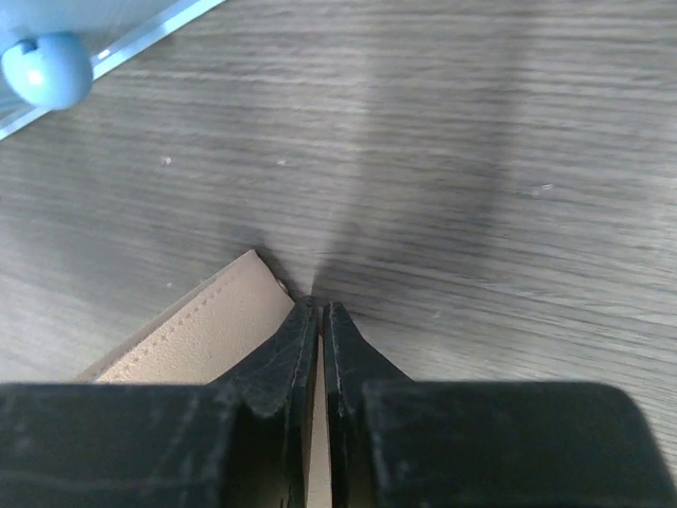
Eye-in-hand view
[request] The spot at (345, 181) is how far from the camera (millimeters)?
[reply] around 134 millimeters
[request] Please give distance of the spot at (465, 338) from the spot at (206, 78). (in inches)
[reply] around 4.4 inches
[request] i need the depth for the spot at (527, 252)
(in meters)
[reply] around 0.122 meters
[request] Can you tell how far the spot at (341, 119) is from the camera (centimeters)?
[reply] around 12.6 centimeters
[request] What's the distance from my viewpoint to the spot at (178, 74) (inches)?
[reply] around 5.5 inches
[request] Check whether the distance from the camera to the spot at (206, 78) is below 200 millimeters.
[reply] yes
